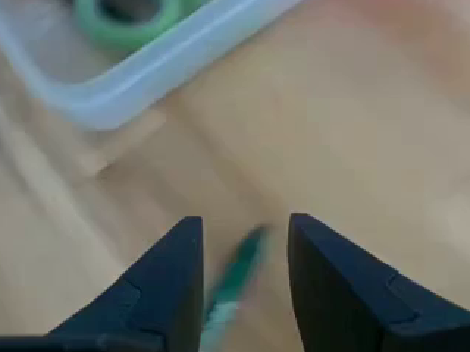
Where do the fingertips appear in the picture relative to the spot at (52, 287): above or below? above
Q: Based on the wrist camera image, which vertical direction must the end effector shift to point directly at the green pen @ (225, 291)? down
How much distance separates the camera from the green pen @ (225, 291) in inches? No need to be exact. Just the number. 6
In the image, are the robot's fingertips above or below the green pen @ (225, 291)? above
